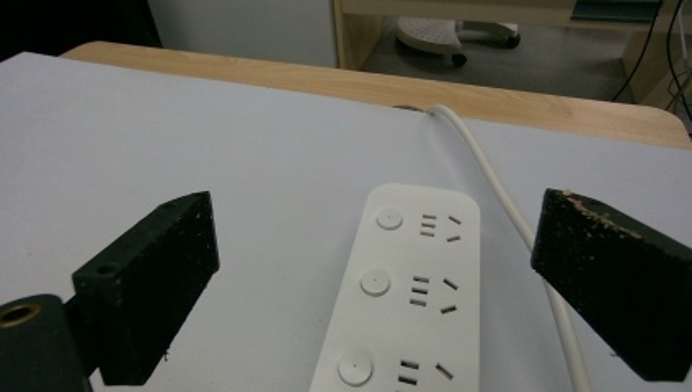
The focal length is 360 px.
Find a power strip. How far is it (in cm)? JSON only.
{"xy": [402, 338], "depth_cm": 15.7}
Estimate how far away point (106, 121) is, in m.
0.365
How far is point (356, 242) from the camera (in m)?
0.197
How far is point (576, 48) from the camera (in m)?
1.777
